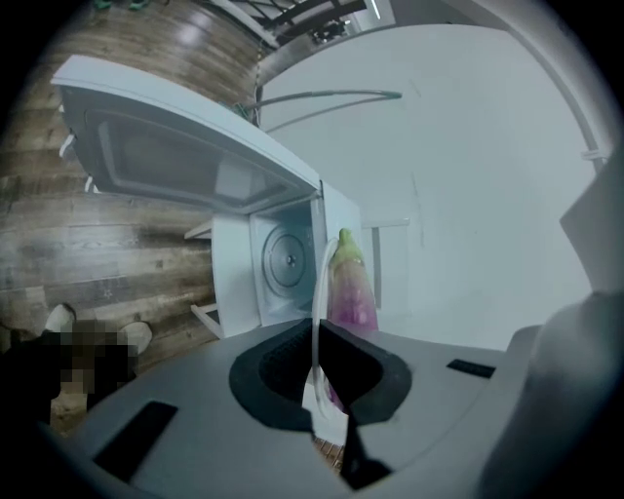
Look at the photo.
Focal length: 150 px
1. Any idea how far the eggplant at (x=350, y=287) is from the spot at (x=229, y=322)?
35.8 cm.
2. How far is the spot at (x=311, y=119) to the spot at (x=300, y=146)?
16.9 cm.
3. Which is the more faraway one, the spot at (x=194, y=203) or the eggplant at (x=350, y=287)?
The spot at (x=194, y=203).
